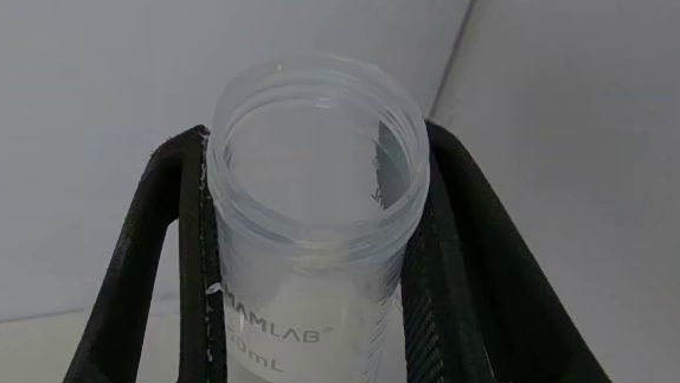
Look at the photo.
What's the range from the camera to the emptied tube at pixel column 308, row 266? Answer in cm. Around 13.5 centimetres
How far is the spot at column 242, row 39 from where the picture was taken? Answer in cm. Around 28.1 centimetres
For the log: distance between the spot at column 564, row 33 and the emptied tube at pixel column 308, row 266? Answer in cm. Around 15.6 centimetres
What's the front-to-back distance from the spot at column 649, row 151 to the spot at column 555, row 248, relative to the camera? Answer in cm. Around 5.1 centimetres
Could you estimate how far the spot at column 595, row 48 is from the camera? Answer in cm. Around 24.2 centimetres
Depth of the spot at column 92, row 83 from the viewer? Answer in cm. Around 27.4 centimetres
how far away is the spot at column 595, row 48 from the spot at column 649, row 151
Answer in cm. Around 3.6 centimetres
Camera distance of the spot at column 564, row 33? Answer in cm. Around 25.5 centimetres
